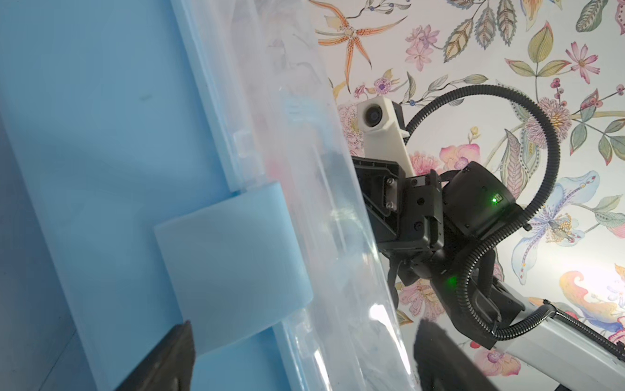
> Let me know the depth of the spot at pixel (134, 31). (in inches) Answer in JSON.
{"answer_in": 3.9}
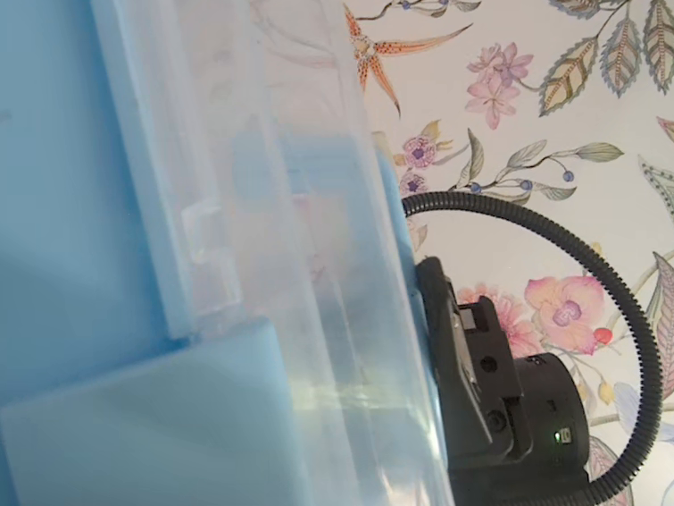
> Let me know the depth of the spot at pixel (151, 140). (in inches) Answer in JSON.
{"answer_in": 3.7}
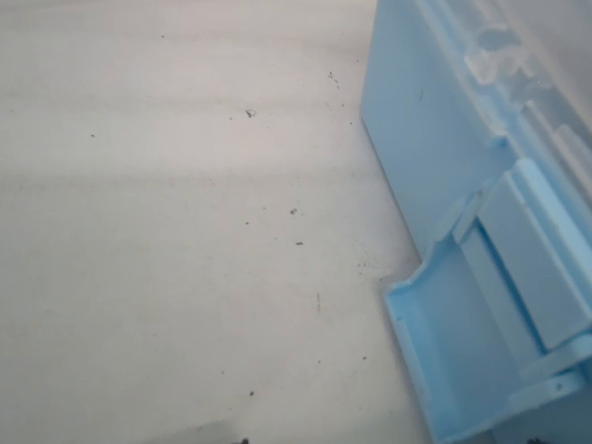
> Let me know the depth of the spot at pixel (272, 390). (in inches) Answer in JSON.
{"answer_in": 4.5}
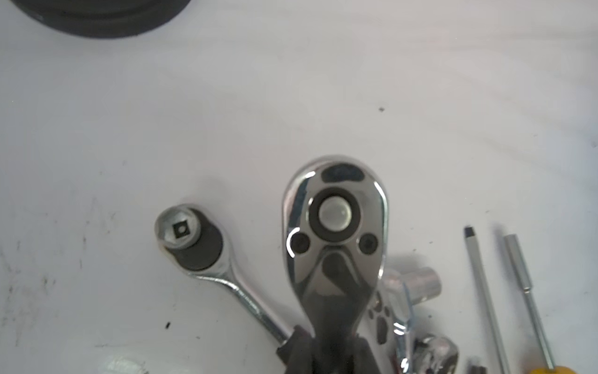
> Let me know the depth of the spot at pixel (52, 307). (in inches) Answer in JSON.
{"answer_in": 6.4}
